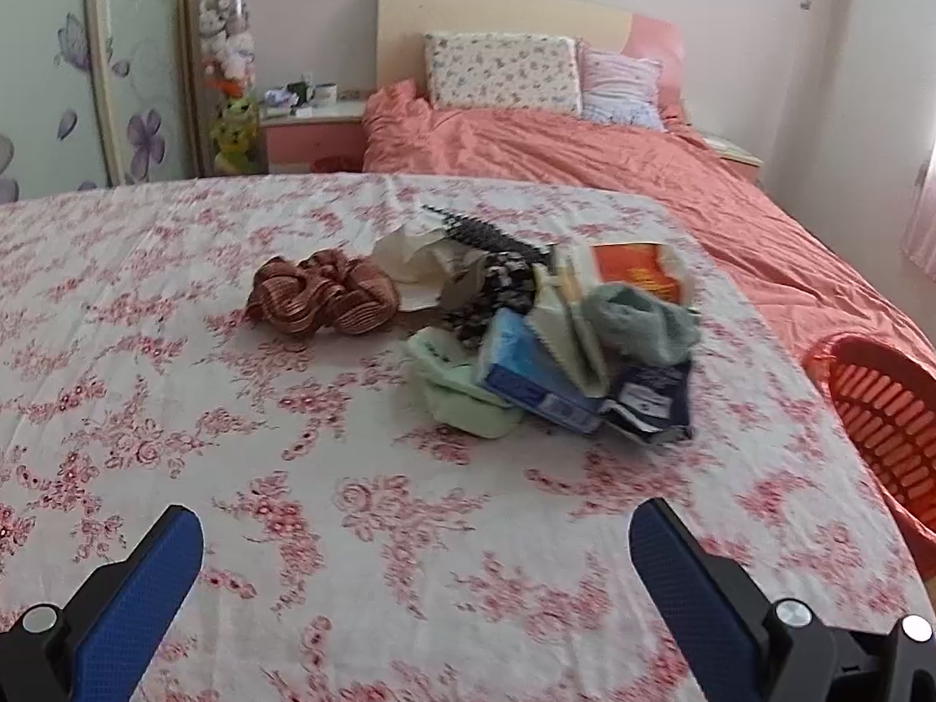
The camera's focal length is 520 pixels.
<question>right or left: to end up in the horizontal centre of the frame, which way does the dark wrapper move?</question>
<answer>left</answer>
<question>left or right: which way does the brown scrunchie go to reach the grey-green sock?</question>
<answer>right</answer>
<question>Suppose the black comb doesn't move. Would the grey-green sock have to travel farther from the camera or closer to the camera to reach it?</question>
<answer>farther</answer>
